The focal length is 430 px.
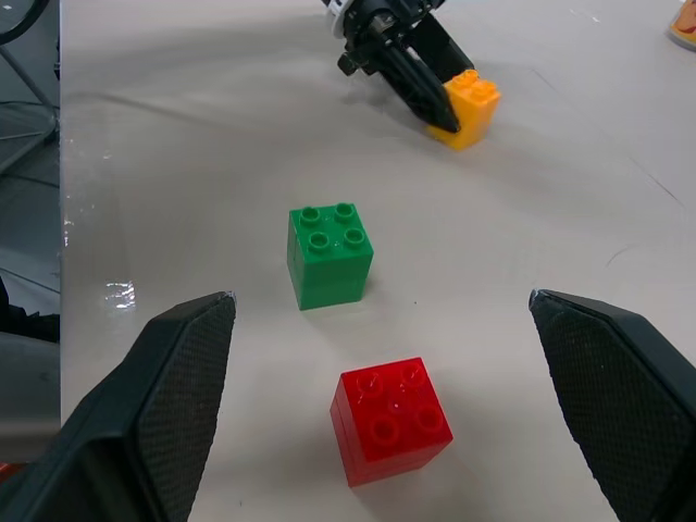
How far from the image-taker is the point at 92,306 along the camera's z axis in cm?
18.6

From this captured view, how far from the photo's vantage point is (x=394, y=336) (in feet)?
0.65

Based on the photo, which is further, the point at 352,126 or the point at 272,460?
the point at 352,126

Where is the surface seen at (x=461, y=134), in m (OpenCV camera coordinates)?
(0.078, -0.082, 0.279)

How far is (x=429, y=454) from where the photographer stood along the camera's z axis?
0.482ft

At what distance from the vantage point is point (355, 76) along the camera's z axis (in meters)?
0.32

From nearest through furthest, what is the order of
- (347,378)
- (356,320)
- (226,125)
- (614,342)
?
1. (614,342)
2. (347,378)
3. (356,320)
4. (226,125)

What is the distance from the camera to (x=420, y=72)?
0.27 meters

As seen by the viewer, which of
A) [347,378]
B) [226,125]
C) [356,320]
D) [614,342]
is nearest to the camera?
[614,342]

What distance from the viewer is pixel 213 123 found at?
0.27 m

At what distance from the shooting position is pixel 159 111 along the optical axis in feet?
0.90

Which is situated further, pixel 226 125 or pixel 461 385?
pixel 226 125

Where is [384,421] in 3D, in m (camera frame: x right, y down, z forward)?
(0.014, 0.052, 0.139)

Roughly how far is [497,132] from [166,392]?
30.0 centimetres

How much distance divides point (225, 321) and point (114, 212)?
0.16 metres

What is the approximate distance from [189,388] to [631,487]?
74 millimetres

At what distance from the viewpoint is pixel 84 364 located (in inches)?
6.65

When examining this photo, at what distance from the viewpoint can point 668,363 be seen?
0.214 feet

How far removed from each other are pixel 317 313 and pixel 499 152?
7.07 inches

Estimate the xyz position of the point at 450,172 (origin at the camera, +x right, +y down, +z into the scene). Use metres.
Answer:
(0.069, -0.056, 0.272)

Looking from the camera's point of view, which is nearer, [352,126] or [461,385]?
[461,385]

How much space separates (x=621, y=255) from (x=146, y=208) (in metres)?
0.27

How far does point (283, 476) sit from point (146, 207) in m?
0.15
